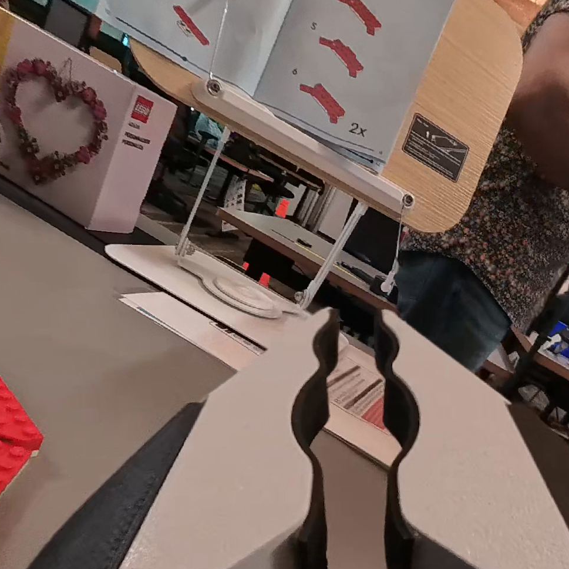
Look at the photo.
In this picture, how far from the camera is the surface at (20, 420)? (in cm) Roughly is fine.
Around 20 centimetres

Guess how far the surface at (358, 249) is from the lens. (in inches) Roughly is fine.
Around 107 inches

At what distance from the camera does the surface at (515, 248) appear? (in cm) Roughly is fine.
Around 77 centimetres

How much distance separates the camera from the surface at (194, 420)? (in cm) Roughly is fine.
Around 9 centimetres

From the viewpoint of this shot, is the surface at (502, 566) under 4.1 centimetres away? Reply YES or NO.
NO

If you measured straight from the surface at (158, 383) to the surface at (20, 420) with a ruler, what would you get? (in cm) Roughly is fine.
Around 9 centimetres

